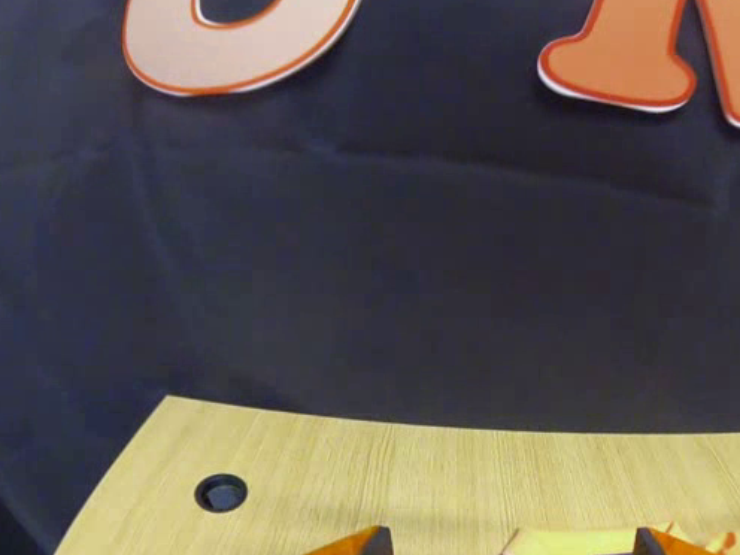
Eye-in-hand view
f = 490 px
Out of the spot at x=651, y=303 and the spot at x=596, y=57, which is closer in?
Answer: In the comparison between the spot at x=651, y=303 and the spot at x=596, y=57, the closer to the camera is the spot at x=596, y=57.
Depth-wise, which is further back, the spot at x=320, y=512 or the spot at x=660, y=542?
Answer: Comparing the spot at x=660, y=542 and the spot at x=320, y=512, the more distant object is the spot at x=320, y=512.
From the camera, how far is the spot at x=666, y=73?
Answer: The camera is separated from the spot at x=666, y=73 by 0.275 m.
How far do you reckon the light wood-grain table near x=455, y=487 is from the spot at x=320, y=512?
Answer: The segment joining the light wood-grain table near x=455, y=487 and the spot at x=320, y=512 has a length of 0.137 m.
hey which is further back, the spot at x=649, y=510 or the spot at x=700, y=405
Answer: In terms of distance to the camera, between the spot at x=649, y=510 and the spot at x=700, y=405 the larger belongs to the spot at x=700, y=405.
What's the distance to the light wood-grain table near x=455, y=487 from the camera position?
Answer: The distance from the camera to the light wood-grain table near x=455, y=487 is 0.417 m.
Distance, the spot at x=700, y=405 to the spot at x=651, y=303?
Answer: distance from the spot at x=700, y=405 to the spot at x=651, y=303 is roughly 0.180 m
